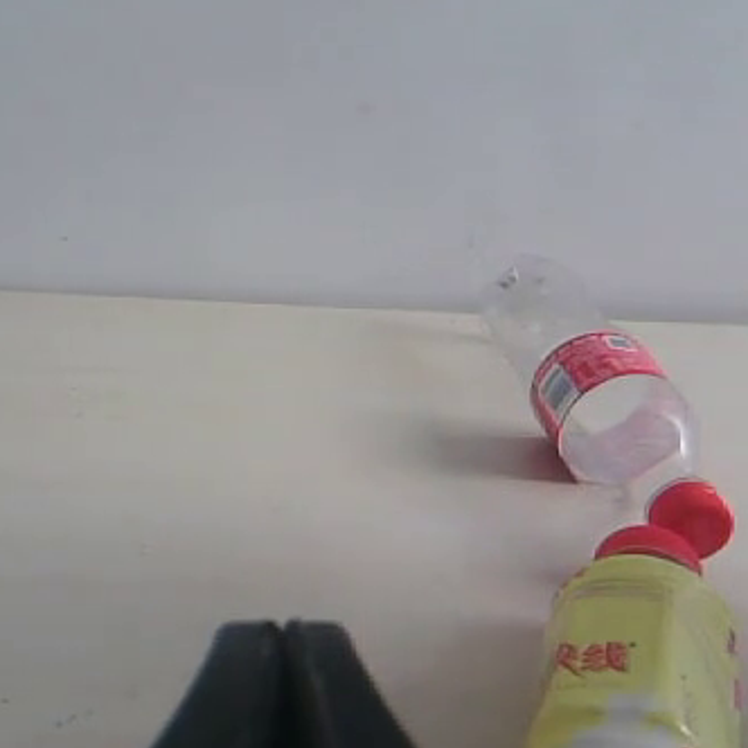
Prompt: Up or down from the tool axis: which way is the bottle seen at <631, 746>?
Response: down

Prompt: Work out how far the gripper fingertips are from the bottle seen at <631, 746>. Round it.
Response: 22cm

